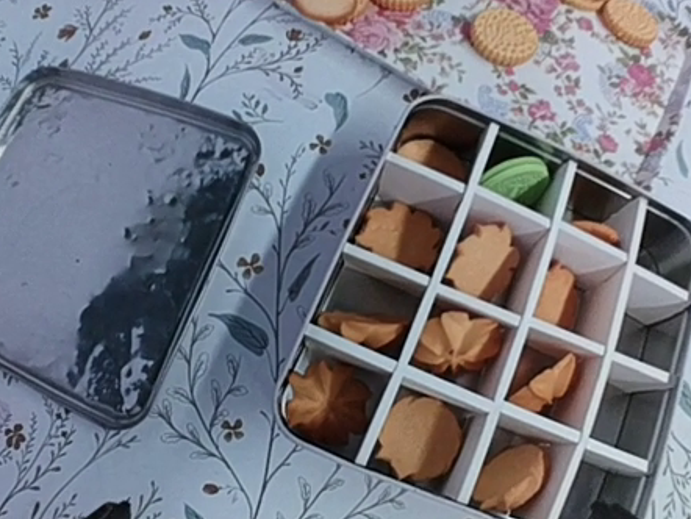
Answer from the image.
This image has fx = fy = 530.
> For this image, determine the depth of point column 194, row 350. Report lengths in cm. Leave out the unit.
26.8
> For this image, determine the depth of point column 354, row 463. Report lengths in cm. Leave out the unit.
20.6
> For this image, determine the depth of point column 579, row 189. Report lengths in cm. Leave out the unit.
27.1
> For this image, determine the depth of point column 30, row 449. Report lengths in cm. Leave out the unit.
24.6
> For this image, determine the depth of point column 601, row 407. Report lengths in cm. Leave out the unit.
26.7
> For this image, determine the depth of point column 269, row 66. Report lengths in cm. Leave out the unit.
32.5
